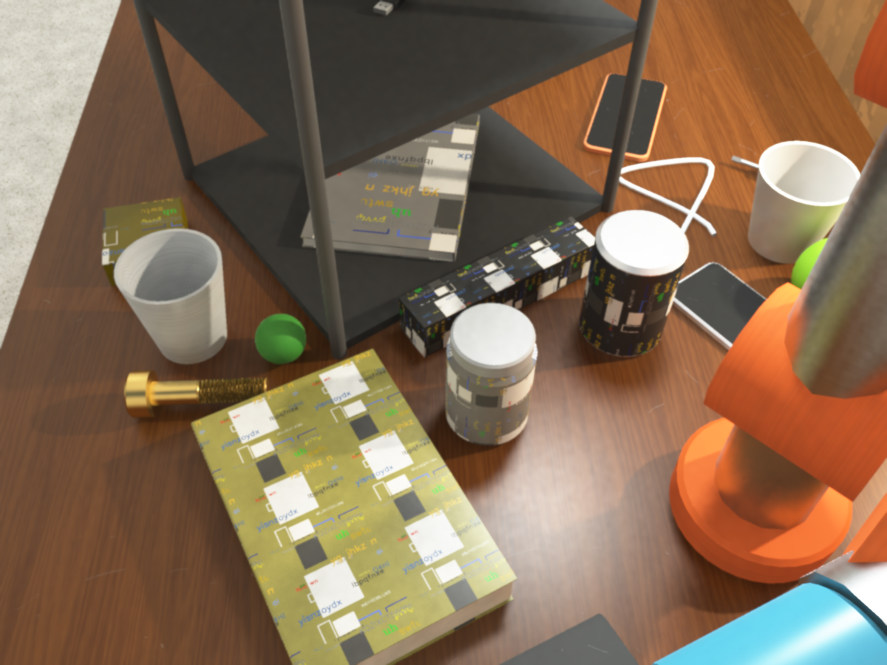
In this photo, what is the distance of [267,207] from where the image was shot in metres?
0.851

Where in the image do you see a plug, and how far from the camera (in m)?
(387, 6), 0.720 m

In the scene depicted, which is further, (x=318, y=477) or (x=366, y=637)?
(x=318, y=477)

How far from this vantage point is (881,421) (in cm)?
47.9

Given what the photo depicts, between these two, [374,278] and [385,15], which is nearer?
[385,15]

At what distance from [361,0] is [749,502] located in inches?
20.19

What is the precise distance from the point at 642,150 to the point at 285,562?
58.0cm

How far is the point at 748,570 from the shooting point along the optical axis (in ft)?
1.979

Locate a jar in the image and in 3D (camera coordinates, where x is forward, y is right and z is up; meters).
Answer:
(489, 373), at (0.614, 0.033, -0.029)

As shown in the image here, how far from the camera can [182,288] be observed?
29.59 inches

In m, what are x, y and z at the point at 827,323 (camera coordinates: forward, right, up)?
(0.469, 0.210, 0.005)

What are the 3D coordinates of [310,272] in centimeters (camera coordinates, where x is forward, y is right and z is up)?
(79.5, -12.4, 5.6)

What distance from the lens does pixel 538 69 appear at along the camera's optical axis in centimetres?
67.3

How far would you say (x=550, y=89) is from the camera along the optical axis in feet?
3.286

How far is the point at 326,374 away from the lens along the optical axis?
688mm

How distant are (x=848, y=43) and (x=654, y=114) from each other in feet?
1.221

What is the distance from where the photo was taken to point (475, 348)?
2.028 ft

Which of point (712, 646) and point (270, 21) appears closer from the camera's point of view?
point (712, 646)

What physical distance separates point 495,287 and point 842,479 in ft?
1.082
